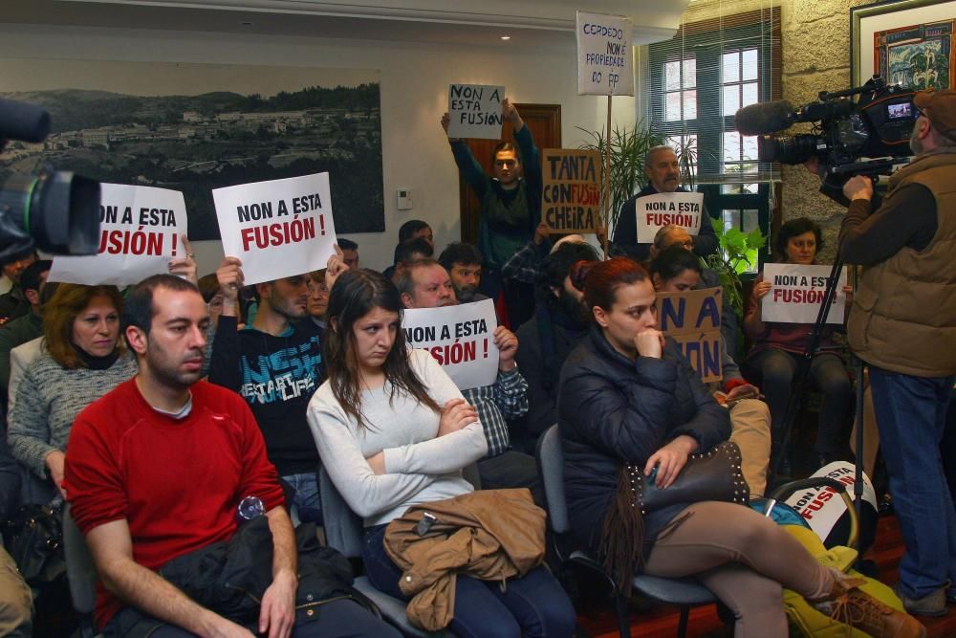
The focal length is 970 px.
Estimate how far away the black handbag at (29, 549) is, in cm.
296.1
